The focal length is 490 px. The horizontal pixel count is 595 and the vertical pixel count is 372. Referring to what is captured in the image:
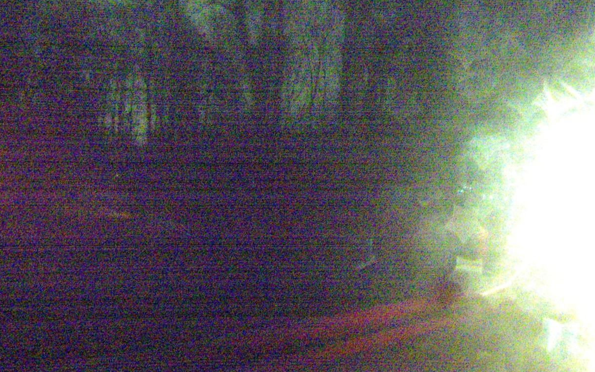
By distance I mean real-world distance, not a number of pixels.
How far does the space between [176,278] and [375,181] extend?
419 inches

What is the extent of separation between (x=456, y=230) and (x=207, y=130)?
56.2 ft

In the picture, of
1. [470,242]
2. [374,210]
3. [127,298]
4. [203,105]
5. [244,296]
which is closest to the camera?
[374,210]

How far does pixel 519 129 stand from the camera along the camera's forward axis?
28.7 meters

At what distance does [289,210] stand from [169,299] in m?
9.31

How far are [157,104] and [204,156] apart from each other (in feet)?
41.8

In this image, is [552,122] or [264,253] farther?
[552,122]

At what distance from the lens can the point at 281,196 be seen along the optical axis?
363 inches

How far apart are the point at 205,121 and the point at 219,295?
17.1m

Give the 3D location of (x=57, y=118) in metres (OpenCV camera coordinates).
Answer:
(-5.55, -1.49, 11.46)

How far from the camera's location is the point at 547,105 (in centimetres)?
3346

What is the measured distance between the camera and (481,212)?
11.2 metres

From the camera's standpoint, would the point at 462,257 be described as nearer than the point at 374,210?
No

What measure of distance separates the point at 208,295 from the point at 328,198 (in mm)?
9369

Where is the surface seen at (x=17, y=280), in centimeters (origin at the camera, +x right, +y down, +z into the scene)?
(-473, 153, 829)

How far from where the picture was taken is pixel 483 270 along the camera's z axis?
11.6 metres

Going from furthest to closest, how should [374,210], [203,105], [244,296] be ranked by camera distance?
[203,105]
[244,296]
[374,210]

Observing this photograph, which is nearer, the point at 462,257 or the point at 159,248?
the point at 462,257

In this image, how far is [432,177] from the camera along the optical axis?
1069 cm

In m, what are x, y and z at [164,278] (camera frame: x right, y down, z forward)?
(-5.03, 3.38, 18.43)

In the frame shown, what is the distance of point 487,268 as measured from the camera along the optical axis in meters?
12.4

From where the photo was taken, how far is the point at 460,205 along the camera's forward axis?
11.2m

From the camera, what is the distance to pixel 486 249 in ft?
38.4
